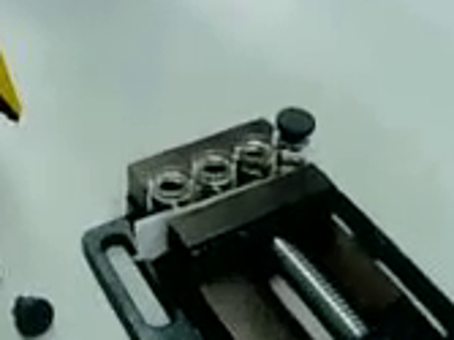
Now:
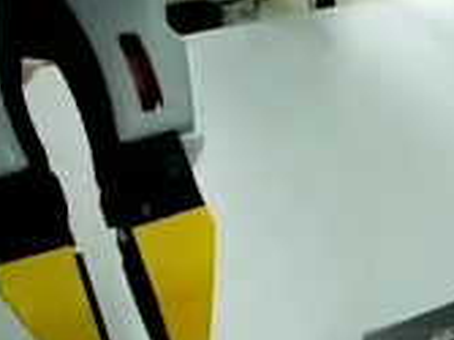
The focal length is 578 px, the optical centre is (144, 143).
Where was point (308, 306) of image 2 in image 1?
[85, 160]
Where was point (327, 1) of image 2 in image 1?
out of view
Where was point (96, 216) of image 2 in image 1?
out of view
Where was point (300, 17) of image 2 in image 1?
out of view
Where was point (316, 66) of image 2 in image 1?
out of view
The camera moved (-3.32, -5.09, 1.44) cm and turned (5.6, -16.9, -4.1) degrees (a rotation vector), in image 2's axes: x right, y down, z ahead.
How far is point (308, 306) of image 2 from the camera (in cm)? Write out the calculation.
Match in image 1: (85, 160)
Lens distortion: too large to triangulate
Estimated depth ≈ 32.1 cm
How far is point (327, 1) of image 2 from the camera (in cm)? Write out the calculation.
Match in image 1: out of view, so can't triangulate
Estimated depth ≈ 88.1 cm
